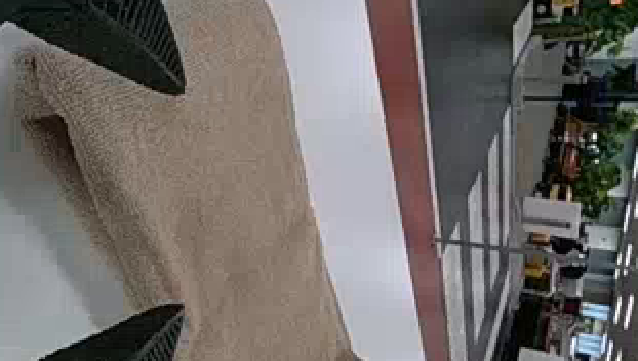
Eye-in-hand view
Would you say the surface at [294, 58] or the surface at [600, 279] is farther from the camera?
The surface at [600, 279] is deeper.
Measure the surface at [294, 58] to the surface at [600, 279], straight line. Give it in feet.
I'd say 37.6 feet.
Would you say the surface at [362, 156] or the surface at [314, 113] is farther from the camera?
I'd go with the surface at [362, 156].
Is the surface at [532, 42] in excess of 9.6 feet from the lens? (Y/N)
Y
What's the depth to the surface at [388, 89]? Give it in feet.
I'd estimate 8.7 feet.
Where along the depth axis is the surface at [405, 189], counting from the camera? Give it in feet.
9.8 feet, roughly.
